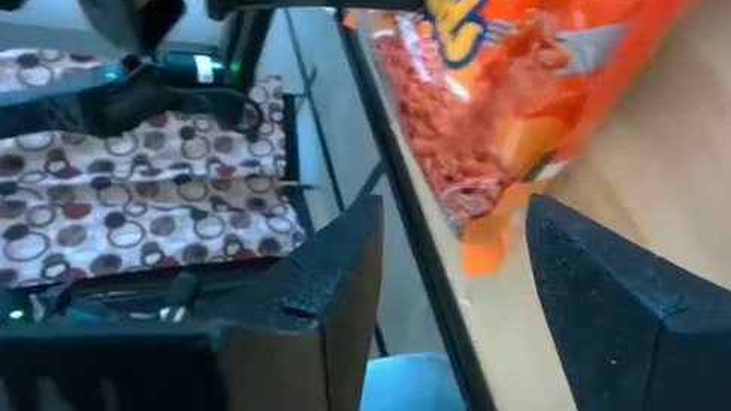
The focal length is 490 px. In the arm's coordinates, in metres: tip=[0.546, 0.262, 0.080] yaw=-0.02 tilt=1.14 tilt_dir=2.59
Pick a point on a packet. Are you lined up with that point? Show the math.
Packet: pixel (491, 231)
Where the gripper would land if it went straight down: (659, 218)
Error right in the picture ≈ -0.059 m
Error up in the picture ≈ -0.006 m
Picture right, in the arm's axes = (cos(yaw), sin(yaw)) = (cos(-0.02), sin(-0.02)) = (1.000, -0.020)
Picture up, in the arm's axes = (-sin(yaw), cos(yaw)) = (0.020, 1.000)
Move = error right * picture right + error up * picture up = -0.059 * (1.000, -0.020) + (-0.006) * (0.020, 1.000) = (-0.059, -0.005) m
Goal = tip + move = (0.546, 0.262) + (-0.059, -0.005) = (0.487, 0.257) m
Distance to move = sqrt((-0.059)^2 + (-0.005)^2) = 0.059 m
Lined up (within 0.02 m)? 0.059 >= 0.02, so no
